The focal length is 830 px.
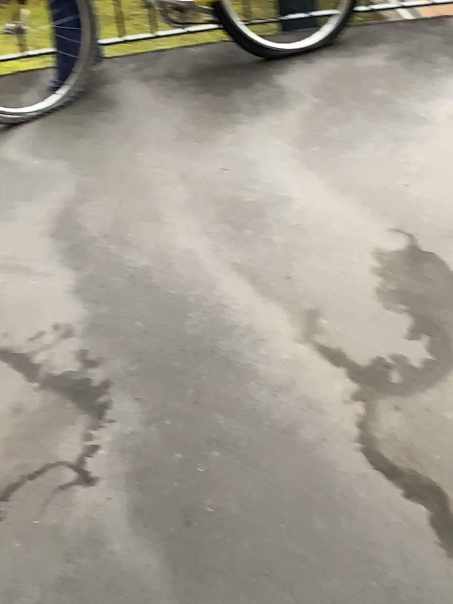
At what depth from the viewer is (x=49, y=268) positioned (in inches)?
87.9

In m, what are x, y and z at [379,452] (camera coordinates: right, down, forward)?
(0.30, 0.30, 1.68)

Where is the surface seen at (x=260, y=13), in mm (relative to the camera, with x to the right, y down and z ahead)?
(130, -1090, 3063)

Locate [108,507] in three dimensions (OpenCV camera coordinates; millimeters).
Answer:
(-224, 389, 1640)

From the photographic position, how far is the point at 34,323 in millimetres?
2065

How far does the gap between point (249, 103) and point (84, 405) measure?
1.42m

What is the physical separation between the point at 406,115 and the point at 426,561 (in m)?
1.65

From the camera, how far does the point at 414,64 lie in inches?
118

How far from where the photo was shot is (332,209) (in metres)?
2.34

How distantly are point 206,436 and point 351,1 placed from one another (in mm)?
2103

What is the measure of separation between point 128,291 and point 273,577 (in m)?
0.88

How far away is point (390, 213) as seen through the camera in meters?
2.30

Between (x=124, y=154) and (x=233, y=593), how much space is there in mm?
1574

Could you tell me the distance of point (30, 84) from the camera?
2872mm

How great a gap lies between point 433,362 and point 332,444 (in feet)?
1.07

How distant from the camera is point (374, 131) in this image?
265 centimetres

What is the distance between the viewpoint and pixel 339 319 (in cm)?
198

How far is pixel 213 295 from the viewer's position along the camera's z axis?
6.87 feet
